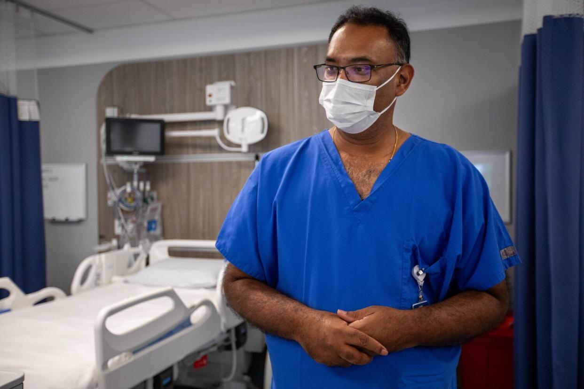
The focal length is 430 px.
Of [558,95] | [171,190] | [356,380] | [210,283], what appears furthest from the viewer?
[171,190]

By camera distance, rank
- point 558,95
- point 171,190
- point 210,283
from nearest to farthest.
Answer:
point 558,95 < point 210,283 < point 171,190

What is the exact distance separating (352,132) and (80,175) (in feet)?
10.7

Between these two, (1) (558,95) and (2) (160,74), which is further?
(2) (160,74)

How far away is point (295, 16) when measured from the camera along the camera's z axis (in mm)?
3225

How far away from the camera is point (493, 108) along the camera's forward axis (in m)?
2.86

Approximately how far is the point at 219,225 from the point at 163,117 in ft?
3.17

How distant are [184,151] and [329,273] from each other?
2636 mm

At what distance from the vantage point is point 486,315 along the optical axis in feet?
3.47

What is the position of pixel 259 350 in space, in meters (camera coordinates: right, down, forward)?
(-0.23, 1.12, 3.07)

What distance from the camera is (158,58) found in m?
3.54

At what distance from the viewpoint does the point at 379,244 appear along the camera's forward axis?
108 centimetres

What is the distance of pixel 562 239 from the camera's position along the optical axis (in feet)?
5.84

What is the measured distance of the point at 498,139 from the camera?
285 cm

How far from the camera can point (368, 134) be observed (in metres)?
1.20

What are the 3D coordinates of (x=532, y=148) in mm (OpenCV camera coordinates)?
(1121, -213, 1996)

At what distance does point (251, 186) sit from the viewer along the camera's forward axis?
1220mm

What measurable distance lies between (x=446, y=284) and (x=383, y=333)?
25cm

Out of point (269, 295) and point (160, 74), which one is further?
point (160, 74)

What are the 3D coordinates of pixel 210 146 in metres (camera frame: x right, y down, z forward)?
(-0.65, -0.38, 3.42)

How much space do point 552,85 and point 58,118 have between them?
3.78m

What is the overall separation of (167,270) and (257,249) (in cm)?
185
